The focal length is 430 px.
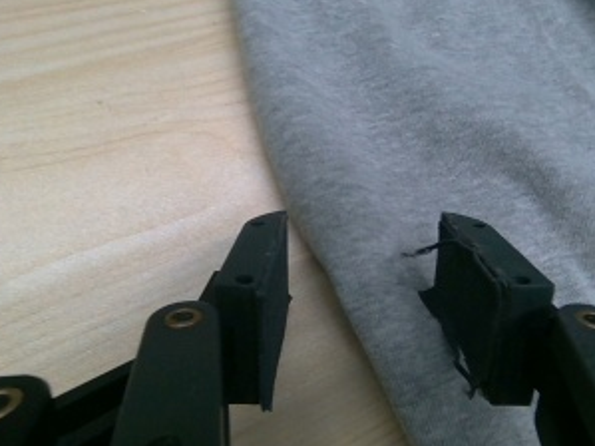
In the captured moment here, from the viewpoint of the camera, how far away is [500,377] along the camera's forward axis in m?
0.071

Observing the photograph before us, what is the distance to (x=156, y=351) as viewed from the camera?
62 millimetres

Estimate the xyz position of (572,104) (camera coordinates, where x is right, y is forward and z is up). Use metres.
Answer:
(0.089, 0.134, 0.039)

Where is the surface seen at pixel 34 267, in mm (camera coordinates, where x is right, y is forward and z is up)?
(-64, 110, -11)

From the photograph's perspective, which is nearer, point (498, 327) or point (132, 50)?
point (498, 327)

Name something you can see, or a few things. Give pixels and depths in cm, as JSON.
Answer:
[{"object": "garment", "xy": [504, 138], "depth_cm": 11.2}]

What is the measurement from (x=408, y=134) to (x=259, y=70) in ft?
0.150

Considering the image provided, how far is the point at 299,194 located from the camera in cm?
10.1

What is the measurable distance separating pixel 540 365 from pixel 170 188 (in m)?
0.099

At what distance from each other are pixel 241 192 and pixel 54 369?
2.43 inches

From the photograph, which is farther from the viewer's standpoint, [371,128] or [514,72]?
[514,72]

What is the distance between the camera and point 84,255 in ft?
0.369

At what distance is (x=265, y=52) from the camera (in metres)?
0.125

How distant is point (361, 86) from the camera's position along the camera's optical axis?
0.123 meters

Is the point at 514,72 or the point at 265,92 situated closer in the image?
the point at 265,92

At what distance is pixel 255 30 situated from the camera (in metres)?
0.131

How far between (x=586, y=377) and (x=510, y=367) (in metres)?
0.016

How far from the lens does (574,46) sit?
0.154 metres
